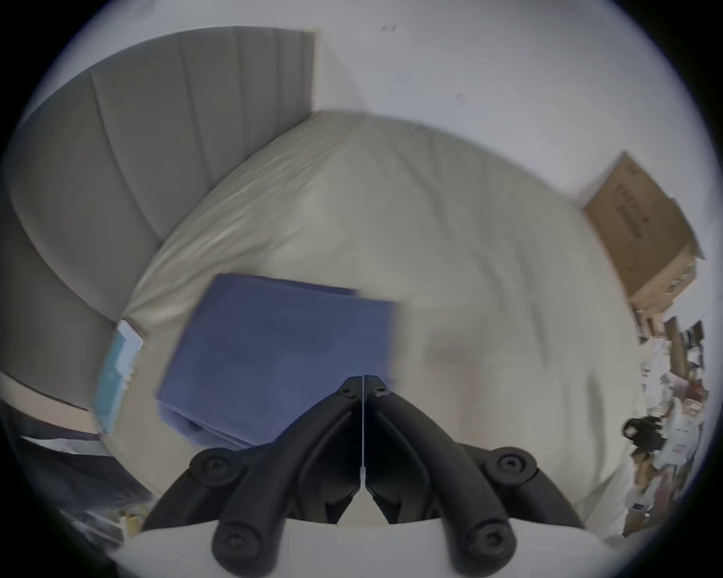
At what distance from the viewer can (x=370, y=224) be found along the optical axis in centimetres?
32.1

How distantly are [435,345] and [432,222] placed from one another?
0.216 metres

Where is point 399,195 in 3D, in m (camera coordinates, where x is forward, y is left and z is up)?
(0.372, -0.071, 0.177)

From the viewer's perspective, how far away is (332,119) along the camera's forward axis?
561 millimetres

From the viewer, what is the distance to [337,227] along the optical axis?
30.9cm

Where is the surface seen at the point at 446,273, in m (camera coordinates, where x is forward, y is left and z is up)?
(0.300, -0.124, 0.025)

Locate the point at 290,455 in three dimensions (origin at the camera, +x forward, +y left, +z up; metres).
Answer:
(0.049, 0.021, -0.049)

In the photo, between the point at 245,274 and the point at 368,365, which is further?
the point at 245,274

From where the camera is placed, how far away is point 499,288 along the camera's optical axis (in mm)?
306

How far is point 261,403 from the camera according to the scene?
0.170 metres

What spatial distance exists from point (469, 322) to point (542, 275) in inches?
10.31

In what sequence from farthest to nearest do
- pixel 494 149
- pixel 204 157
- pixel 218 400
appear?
1. pixel 494 149
2. pixel 204 157
3. pixel 218 400

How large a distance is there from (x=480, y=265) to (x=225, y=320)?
37.4 centimetres

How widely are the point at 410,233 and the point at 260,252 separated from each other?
225 millimetres

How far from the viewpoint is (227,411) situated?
157 millimetres

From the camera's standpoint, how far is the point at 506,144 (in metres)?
0.645

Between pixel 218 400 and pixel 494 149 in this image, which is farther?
pixel 494 149

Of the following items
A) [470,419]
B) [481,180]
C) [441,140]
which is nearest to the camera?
[470,419]

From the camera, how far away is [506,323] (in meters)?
0.277

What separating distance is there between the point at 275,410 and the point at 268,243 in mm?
214

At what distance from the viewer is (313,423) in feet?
0.216

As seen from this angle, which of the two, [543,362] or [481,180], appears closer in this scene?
[543,362]

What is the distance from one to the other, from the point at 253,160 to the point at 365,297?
40.5 centimetres
